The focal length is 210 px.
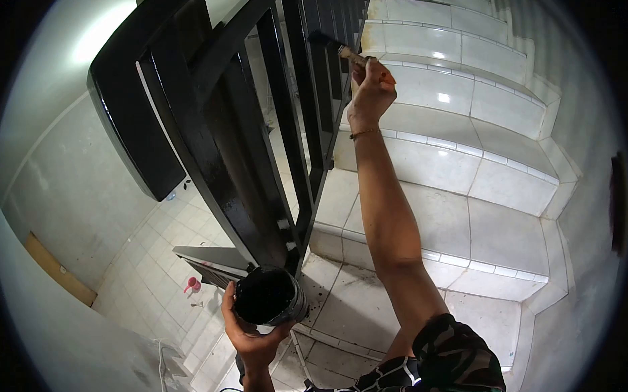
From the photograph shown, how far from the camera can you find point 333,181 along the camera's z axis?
77.9 centimetres

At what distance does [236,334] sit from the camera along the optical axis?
0.222m

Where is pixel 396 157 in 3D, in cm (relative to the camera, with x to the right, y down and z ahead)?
(28.5, -13.2, 66.5)

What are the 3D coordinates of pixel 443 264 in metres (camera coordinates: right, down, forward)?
(0.373, 0.191, 0.486)

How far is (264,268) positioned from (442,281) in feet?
1.972

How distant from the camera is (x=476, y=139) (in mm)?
520

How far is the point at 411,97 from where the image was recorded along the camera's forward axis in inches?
29.17

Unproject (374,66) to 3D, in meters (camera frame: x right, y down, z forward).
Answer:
(0.095, -0.205, 0.270)

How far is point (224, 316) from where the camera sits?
233mm

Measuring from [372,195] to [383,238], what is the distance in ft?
0.210

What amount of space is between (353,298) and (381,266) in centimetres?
40.8

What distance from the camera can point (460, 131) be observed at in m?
0.570

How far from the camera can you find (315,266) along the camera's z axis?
0.729 meters

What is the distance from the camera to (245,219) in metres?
0.405

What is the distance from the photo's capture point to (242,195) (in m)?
0.395
